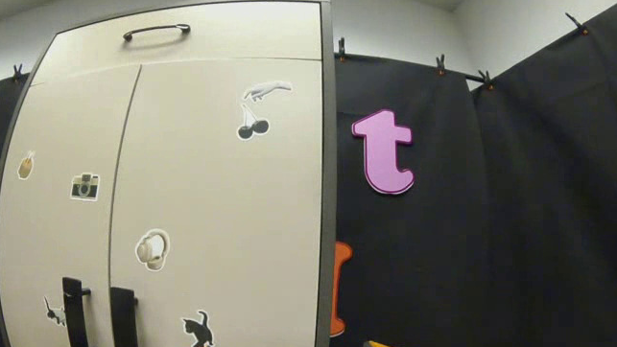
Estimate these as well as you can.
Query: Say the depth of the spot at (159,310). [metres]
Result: 0.298 metres
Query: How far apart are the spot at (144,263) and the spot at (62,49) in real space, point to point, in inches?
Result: 19.8 inches
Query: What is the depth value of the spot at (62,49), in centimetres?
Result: 40.3 centimetres
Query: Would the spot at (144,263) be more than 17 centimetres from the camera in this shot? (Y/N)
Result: Y
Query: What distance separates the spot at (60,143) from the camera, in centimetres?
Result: 34.2 centimetres
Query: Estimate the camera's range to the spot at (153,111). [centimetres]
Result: 37.3 centimetres
